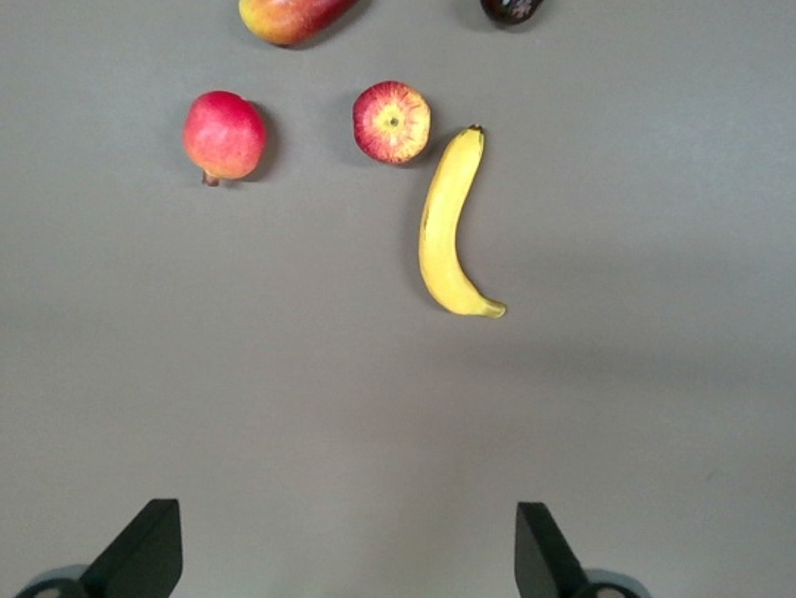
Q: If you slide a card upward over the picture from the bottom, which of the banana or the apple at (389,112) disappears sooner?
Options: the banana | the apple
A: the banana
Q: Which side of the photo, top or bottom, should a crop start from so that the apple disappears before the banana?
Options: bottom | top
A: top
